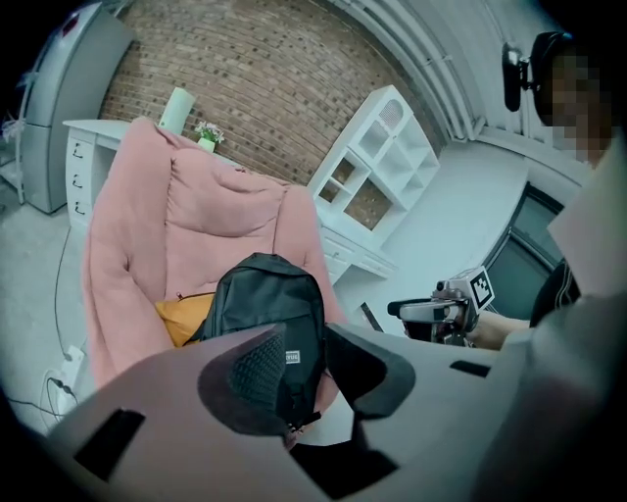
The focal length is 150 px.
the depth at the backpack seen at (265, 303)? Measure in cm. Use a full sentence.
The z-distance from the camera to the backpack seen at (265, 303) is 30.3 centimeters.
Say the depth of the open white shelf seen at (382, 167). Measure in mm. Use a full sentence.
The camera is separated from the open white shelf seen at (382, 167) by 1133 millimeters.
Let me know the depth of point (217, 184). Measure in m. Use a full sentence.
Seen from the camera, point (217, 184) lies at a depth of 0.326 meters.
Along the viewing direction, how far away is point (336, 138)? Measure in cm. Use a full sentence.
From the lens, point (336, 138) is about 109.8 centimeters away.
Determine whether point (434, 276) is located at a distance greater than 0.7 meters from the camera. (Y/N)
Y.
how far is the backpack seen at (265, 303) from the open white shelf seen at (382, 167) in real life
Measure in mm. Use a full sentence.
Going straight from the open white shelf seen at (382, 167) to the backpack seen at (265, 303) covers 1399 millimeters.
